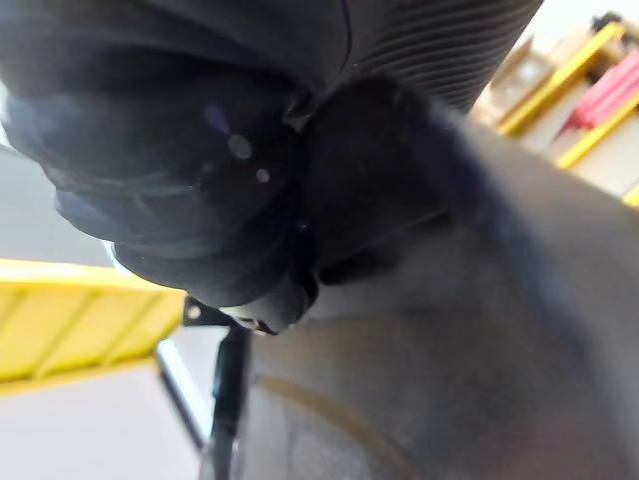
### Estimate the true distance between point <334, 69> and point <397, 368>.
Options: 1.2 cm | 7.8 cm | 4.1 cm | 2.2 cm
7.8 cm

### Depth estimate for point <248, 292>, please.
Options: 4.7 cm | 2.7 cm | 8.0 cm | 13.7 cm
8.0 cm

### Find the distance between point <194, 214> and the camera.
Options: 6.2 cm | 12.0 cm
6.2 cm

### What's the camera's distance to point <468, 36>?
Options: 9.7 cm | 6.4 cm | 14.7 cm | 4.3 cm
9.7 cm

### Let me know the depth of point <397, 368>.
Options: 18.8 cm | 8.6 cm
8.6 cm

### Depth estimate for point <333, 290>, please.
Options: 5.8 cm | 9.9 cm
9.9 cm

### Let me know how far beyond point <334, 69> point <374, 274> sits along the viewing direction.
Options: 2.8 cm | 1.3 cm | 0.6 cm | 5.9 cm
2.8 cm

